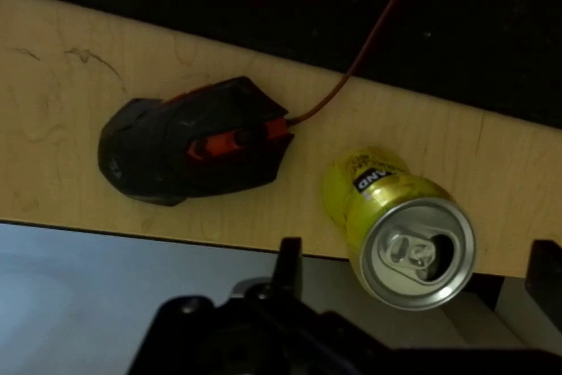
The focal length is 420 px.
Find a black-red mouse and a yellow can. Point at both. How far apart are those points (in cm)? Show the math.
Black-red mouse: at (198, 147), depth ~ 22.7 cm
Yellow can: at (394, 226), depth ~ 17.0 cm
Difference across the image ~ 10.7 cm
Depth difference = 22.7 - 17.0 = 5.7 cm
Distance = sqrt(difference across the image**2 + depth difference**2) = sqrt(10.7**2 + 5.7**2) = 12.1 cm
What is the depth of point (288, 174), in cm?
27.5
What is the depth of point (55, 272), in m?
0.775
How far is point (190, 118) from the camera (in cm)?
22.5
